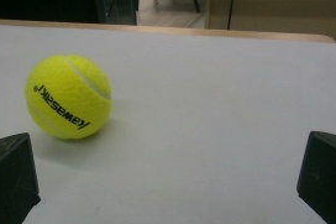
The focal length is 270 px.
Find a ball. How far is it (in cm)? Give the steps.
Pixel: (68, 96)
Edge pixels: (68, 54), (68, 139)
Span in pixels = 139 − 54 = 85 px
True span ≈ 6.2 cm
Distance from the camera = focal length × true span ÷ span in pixels = 270 × 6.2 ÷ 85 = 19.7 cm
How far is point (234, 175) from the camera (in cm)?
18.2
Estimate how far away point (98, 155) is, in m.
0.209
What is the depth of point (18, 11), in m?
1.212
